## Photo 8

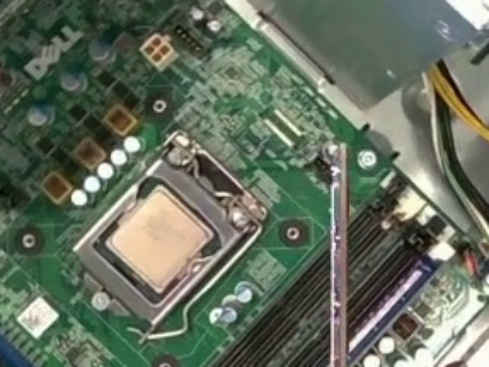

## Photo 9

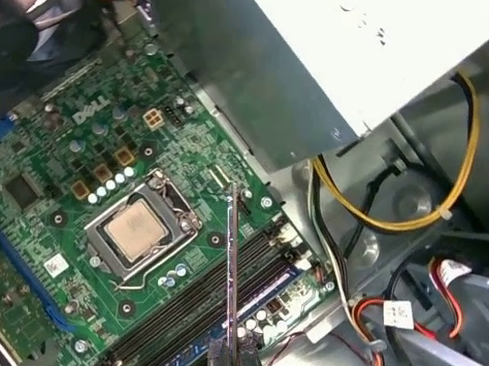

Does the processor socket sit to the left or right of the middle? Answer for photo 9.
left
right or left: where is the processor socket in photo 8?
left
